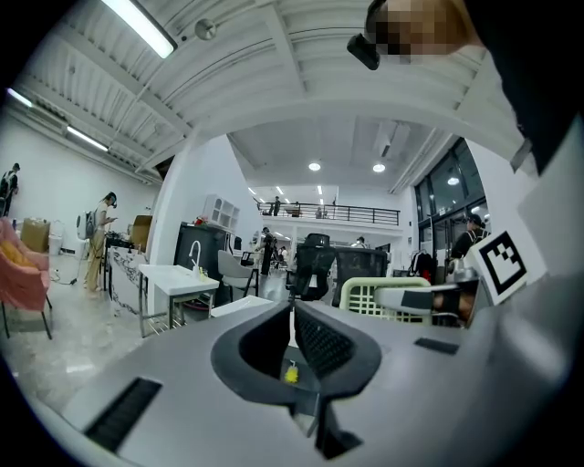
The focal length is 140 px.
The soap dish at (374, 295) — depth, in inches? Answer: 5.9in, roughly.
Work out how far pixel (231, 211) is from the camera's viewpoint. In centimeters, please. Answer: Roughly 345.7cm from the viewpoint.
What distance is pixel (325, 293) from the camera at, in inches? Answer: The camera is 65.7in from pixel (325, 293).
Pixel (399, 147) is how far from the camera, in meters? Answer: The depth is 3.995m.
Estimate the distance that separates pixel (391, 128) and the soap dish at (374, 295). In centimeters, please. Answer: roughly 591.3cm
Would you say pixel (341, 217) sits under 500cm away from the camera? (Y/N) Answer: N.
